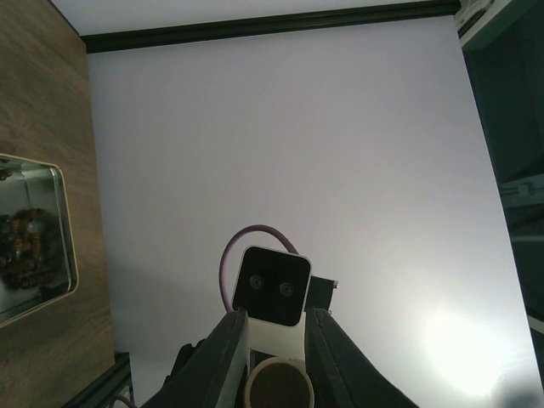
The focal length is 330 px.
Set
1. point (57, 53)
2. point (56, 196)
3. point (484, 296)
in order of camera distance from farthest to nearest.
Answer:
point (484, 296), point (57, 53), point (56, 196)

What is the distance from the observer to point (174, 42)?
815mm

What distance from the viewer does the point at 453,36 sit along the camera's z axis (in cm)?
87.0

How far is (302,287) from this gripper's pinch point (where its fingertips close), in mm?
106

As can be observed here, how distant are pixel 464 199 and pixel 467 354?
36.8cm

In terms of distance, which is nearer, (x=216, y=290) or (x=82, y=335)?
(x=82, y=335)

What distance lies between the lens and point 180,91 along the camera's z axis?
2.660ft

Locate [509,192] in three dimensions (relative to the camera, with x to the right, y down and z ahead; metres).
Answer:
(1.725, -0.106, 2.427)

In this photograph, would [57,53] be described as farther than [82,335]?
Yes

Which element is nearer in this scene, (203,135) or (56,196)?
(56,196)

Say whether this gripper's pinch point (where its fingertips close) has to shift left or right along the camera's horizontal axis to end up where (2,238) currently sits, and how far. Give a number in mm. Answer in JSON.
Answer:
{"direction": "left", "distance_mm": 336}

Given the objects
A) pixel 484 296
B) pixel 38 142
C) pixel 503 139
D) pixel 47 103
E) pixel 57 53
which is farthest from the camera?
pixel 503 139

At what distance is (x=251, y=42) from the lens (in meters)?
0.838

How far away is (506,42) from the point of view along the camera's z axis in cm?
249.5

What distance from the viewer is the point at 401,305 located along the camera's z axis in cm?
77.7

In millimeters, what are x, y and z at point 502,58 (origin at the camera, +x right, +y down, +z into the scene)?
(1718, -1124, 2487)

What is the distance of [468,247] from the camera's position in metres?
0.802

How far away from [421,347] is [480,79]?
2471 millimetres

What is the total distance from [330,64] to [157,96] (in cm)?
43.7

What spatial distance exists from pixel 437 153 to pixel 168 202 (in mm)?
667

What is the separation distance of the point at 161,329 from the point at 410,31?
3.154 ft

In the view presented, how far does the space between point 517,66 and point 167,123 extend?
279.9 cm

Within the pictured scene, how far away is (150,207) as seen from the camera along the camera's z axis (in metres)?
0.771

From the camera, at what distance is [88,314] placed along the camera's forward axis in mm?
601

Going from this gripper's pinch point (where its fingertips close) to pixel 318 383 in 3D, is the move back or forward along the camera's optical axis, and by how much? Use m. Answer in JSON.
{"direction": "back", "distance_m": 0.018}

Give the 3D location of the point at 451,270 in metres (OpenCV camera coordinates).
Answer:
(0.423, 0.153, 0.793)

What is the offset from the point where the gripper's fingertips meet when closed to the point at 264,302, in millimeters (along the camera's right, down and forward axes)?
(-7, 22, 103)
